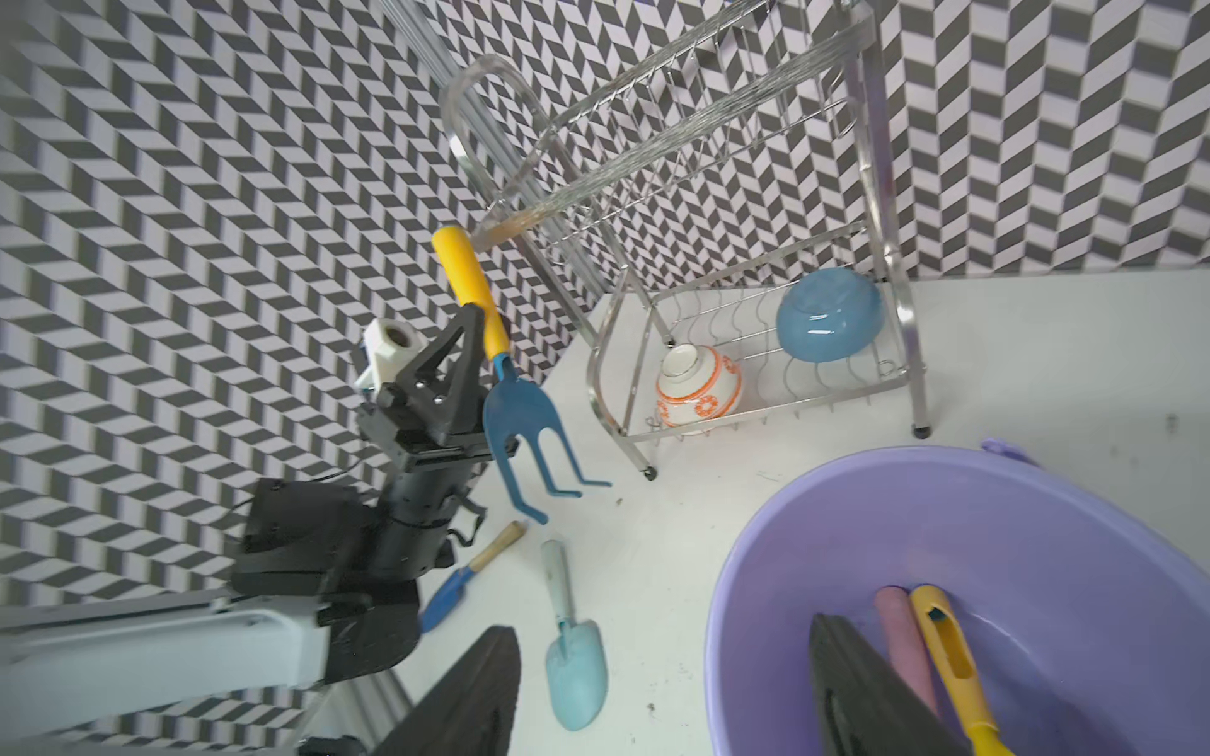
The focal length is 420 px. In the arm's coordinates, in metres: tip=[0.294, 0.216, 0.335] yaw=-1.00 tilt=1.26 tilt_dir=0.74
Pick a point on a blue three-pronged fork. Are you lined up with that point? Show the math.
Blue three-pronged fork: at (520, 413)
Spot straight below the gripper: below the image
Gap right in the image ≈ -0.133 m
Gap up in the image ≈ 0.167 m
Image right, in the arm's axes = (cos(yaw), sin(yaw)) = (cos(-1.00), sin(-1.00)) = (0.540, -0.841)
Image up, in the arm's axes = (-sin(yaw), cos(yaw)) = (0.841, 0.540)
Move = gap right * image right + gap up * image up = -0.133 * (0.540, -0.841) + 0.167 * (0.841, 0.540) = (0.069, 0.202) m
Goal = tip + move = (0.294, 0.216) + (0.069, 0.202) = (0.363, 0.418) m
Length of the move = sqrt(0.069^2 + 0.202^2) = 0.213 m
Lined up (within 0.02 m)? 0.213 >= 0.02, so no
